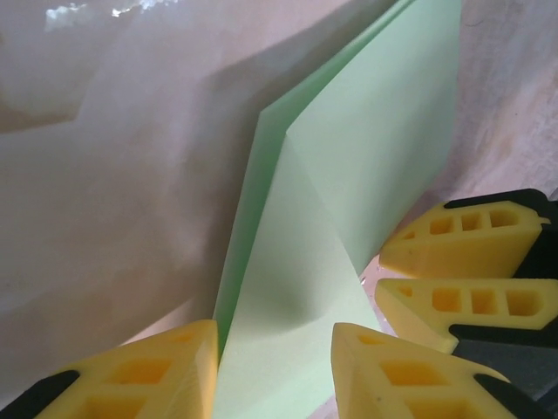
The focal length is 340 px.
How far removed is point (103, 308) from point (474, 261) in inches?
5.34

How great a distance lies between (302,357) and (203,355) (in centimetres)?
6.8

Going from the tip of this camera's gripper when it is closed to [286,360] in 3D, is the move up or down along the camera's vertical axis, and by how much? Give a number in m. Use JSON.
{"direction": "down", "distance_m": 0.021}

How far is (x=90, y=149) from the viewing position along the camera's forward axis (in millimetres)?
70

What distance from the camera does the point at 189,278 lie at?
0.101 meters

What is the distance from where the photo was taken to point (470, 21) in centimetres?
14.0

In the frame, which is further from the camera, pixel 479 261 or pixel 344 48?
pixel 479 261

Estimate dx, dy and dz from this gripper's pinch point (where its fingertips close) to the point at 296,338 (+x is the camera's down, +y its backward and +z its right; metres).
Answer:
(0.011, -0.031, 0.008)

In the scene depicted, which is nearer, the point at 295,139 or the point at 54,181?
the point at 54,181

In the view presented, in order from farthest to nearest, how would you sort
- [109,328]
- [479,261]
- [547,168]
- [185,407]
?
[547,168] → [479,261] → [109,328] → [185,407]

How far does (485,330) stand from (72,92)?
0.408 ft

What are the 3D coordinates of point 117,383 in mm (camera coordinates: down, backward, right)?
(30, -60, -28)

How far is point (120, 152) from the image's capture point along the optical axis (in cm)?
7.4

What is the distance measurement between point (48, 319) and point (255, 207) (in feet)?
0.186

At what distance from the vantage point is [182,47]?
73 mm

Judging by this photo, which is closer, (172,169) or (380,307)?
(172,169)

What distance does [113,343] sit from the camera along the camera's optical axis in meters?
0.093

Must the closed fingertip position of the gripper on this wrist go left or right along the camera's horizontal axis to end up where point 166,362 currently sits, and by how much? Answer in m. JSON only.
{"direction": "left", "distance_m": 0.023}

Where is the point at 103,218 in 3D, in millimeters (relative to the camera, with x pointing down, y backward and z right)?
(1, -77, -38)

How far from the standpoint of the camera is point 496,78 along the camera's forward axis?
17.8 cm

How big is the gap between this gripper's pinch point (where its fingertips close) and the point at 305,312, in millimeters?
30

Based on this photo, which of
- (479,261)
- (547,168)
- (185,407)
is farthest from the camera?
(547,168)

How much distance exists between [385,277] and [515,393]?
128 mm

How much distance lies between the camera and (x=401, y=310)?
12.4cm

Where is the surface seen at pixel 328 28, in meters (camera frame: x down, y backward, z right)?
(-0.051, -0.095, 0.015)

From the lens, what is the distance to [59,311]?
7.9 centimetres

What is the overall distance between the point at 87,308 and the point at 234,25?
0.076 meters
